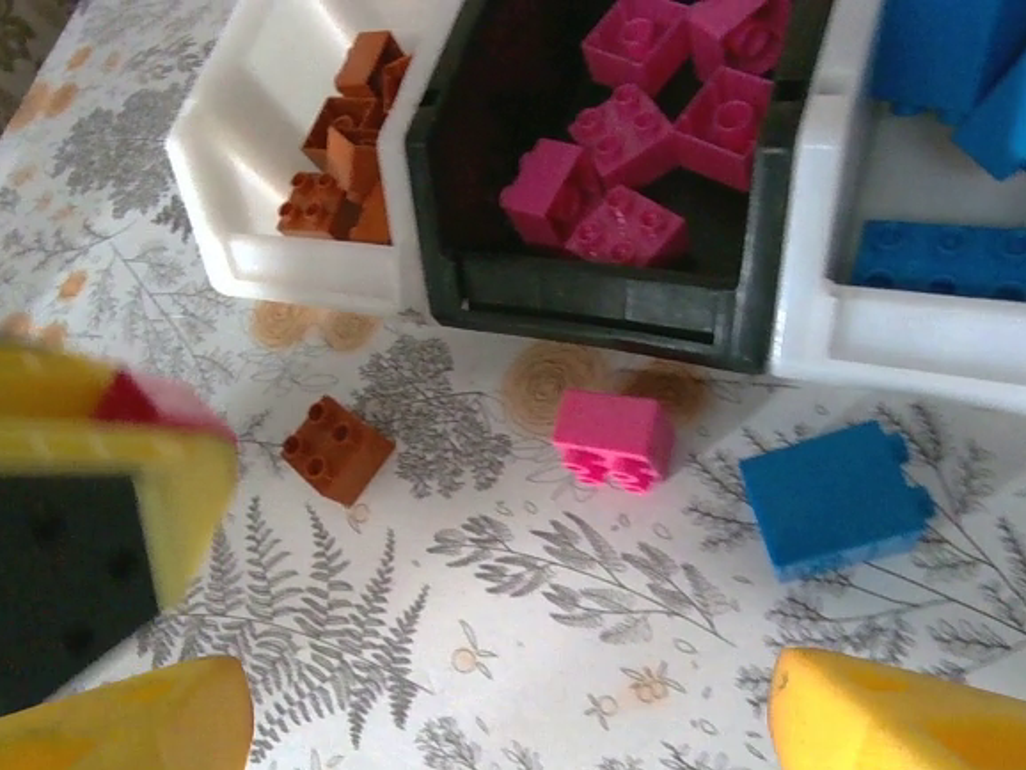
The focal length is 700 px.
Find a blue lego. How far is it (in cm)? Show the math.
Location: (835, 501)
Opposite edges: (761, 526), (904, 480)
Size in pixels = √((904 - 761)² + (526 - 480)²) = 150 px
Actual size ≈ 3.8 cm
Distance = focal length · actual size / size in pixels = 700 · 3.8 / 150 = 17.7 cm
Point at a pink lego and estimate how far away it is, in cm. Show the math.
Location: (625, 132)
Opposite edges: (602, 103), (656, 180)
Size in pixels = √((656 - 602)² + (180 - 103)²) = 94 px
Actual size ≈ 3.7 cm
Distance = focal length · actual size / size in pixels = 700 · 3.7 / 94 = 27.6 cm
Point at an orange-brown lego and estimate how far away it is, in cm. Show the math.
Location: (332, 451)
Opposite edges: (300, 426), (370, 477)
Size in pixels = √((370 - 300)² + (477 - 426)²) = 87 px
Actual size ≈ 3.5 cm
Distance = focal length · actual size / size in pixels = 700 · 3.5 / 87 = 28.2 cm
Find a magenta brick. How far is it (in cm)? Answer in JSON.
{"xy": [719, 123], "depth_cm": 24.5}
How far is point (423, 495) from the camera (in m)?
0.269
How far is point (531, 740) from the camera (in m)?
0.223
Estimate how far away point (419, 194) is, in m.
0.229
